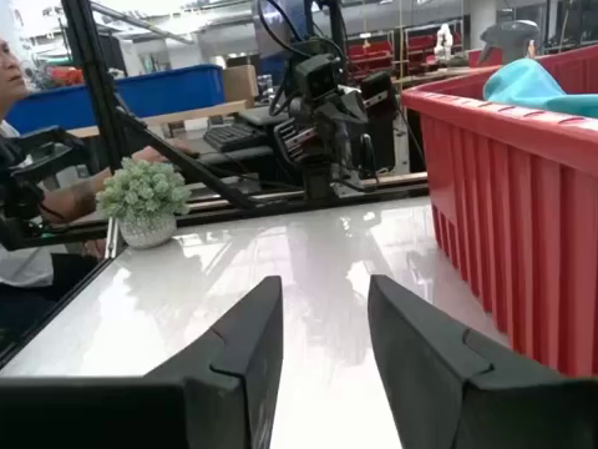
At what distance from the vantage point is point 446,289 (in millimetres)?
458

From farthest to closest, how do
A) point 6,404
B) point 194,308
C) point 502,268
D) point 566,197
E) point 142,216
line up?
point 142,216
point 194,308
point 502,268
point 566,197
point 6,404

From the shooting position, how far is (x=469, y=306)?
0.420 m

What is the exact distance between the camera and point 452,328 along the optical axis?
7.6 centimetres

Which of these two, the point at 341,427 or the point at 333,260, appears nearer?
the point at 341,427

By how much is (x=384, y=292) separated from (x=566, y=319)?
0.213 m

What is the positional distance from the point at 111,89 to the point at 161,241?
285 millimetres

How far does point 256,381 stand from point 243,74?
2.587 meters

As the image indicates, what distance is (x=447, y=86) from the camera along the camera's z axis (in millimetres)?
517

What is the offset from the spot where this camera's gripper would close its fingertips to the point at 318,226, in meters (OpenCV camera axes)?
(0.026, -0.016, 0.602)

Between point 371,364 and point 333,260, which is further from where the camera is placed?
point 333,260

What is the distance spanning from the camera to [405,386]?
84mm

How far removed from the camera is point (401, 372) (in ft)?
0.282

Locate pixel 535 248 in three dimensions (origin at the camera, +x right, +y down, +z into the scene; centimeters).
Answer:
(15.2, 1.6, 26.5)

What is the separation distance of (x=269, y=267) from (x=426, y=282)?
0.693 ft

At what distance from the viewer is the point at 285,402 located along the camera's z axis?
0.323m

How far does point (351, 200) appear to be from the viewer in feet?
2.596

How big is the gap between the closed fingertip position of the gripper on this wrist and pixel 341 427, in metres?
0.223

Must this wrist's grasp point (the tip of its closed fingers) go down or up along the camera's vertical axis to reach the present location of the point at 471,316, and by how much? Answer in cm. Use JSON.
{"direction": "down", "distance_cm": 7.1}

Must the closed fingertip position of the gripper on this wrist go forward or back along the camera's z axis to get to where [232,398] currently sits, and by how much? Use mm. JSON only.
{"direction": "back", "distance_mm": 53}

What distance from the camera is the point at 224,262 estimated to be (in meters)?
0.609

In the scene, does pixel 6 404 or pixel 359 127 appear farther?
pixel 359 127

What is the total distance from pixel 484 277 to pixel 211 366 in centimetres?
38.0

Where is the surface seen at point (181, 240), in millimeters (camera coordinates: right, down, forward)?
(-215, 28, 729)

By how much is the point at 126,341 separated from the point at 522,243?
389mm

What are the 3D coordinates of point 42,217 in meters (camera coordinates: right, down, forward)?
(-0.513, -0.014, 0.788)

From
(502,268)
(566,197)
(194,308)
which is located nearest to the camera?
(566,197)
